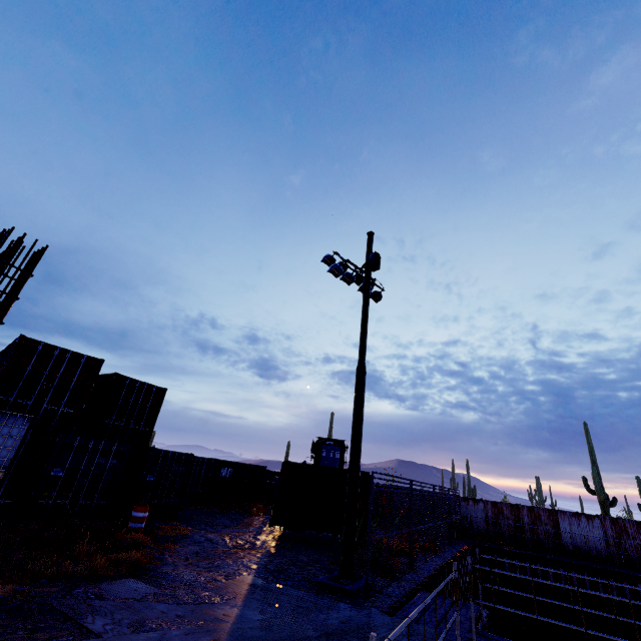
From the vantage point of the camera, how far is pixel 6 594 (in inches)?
196

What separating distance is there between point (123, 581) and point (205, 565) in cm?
241

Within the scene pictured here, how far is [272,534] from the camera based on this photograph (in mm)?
13094

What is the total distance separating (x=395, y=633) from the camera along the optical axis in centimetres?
266

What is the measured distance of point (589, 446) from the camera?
28641 millimetres

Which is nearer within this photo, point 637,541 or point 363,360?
point 363,360

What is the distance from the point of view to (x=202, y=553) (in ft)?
31.6

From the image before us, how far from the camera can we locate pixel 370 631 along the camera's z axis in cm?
559

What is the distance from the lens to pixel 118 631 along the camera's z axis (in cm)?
459

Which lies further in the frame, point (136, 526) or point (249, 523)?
point (249, 523)

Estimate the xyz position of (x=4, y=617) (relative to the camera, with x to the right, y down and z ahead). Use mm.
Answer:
(-4529, 4256, 4594)

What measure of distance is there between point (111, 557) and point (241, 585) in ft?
10.3

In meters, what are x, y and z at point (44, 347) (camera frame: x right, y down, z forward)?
(-8.92, 0.86, 10.36)

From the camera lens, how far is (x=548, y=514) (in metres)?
19.6

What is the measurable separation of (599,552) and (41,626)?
2515 cm

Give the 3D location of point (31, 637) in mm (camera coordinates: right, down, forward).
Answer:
(-3807, 4176, 4223)

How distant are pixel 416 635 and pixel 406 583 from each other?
4.05 metres

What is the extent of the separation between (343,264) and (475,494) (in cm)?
4573

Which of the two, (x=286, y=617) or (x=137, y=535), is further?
(x=137, y=535)

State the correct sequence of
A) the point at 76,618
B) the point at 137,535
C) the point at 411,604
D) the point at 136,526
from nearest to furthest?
1. the point at 76,618
2. the point at 411,604
3. the point at 137,535
4. the point at 136,526

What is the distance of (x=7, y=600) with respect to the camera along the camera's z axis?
16.2 feet

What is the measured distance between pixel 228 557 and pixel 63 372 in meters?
7.90

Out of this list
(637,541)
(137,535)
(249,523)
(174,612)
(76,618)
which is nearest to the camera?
(76,618)
